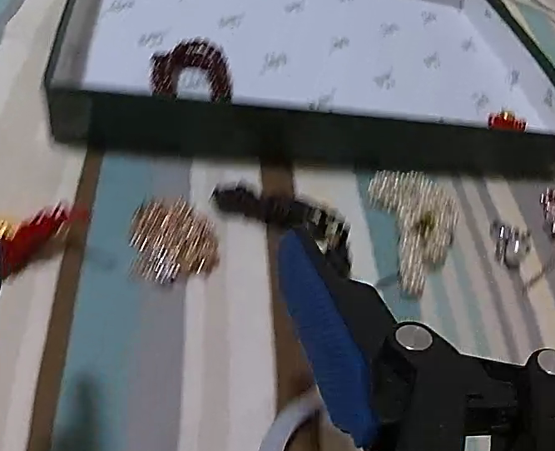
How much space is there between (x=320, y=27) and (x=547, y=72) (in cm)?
17.5

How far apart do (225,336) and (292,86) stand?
0.158m

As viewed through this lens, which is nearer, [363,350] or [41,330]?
[363,350]

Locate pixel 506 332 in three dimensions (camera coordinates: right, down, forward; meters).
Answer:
(0.108, 0.053, 0.219)

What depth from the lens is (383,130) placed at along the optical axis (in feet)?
0.778

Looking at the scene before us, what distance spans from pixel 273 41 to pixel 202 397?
0.227 metres

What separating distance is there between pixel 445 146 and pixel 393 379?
196 millimetres

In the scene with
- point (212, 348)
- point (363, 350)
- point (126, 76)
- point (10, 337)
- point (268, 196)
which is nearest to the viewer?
point (363, 350)

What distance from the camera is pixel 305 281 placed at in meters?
0.109

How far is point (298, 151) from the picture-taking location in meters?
0.241

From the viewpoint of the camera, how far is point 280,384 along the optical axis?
18.1cm

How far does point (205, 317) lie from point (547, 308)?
0.171 m

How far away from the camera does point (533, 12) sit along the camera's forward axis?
45.6cm

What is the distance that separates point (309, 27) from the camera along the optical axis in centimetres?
33.4

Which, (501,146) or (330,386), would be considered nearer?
(330,386)

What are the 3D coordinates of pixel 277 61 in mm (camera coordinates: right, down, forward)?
(2, -97, 298)

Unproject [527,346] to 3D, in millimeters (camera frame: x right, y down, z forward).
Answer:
(119, 61, 217)

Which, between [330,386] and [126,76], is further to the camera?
[126,76]

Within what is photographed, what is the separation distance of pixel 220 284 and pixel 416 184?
10.5 centimetres

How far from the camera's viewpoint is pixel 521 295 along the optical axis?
0.769 ft

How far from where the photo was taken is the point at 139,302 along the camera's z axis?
0.604ft

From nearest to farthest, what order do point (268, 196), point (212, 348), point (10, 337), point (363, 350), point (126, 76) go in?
point (363, 350)
point (10, 337)
point (212, 348)
point (268, 196)
point (126, 76)

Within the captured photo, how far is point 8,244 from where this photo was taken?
170 millimetres
